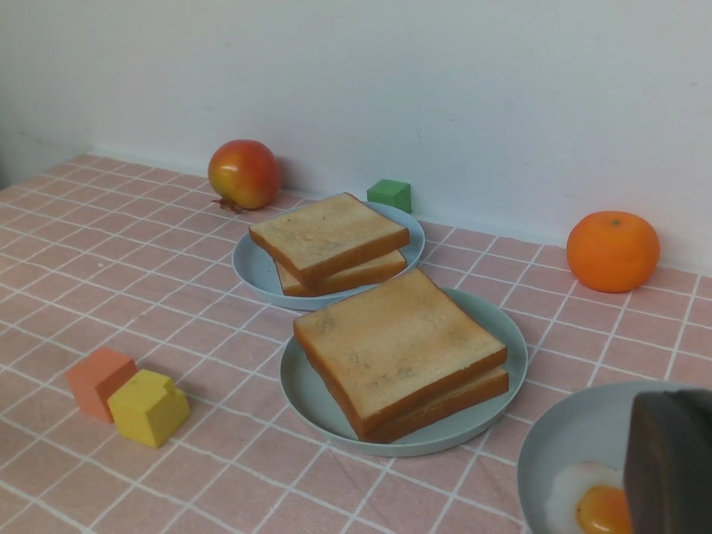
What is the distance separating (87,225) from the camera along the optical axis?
79.5cm

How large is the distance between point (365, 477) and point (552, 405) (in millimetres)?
142

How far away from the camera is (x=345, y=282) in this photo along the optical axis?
60.9cm

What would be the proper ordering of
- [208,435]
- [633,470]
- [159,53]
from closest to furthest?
1. [633,470]
2. [208,435]
3. [159,53]

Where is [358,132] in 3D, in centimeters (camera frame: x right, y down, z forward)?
(0.3, -14.1, 70.7)

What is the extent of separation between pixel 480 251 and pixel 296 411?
0.279m

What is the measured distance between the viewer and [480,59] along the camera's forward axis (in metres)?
0.587

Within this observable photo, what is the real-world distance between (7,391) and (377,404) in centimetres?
30.9

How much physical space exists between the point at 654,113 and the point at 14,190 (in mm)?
775

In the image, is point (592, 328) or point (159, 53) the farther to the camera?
point (159, 53)

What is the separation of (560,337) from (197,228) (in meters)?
0.420

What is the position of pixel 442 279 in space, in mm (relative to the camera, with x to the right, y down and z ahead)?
(80, 11, 620)

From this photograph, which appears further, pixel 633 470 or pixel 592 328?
pixel 592 328

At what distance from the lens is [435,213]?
0.708 metres

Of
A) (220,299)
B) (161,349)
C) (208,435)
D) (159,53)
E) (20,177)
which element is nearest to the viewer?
(208,435)

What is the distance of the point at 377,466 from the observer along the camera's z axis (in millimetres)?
438

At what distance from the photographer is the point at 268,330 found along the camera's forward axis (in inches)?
22.84

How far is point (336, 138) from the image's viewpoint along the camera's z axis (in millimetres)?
728

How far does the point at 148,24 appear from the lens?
2.606 feet

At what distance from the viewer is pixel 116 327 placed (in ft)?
2.002

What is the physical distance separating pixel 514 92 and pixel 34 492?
47.8cm

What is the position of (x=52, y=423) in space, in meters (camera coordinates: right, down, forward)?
(-0.222, 0.115, 0.512)
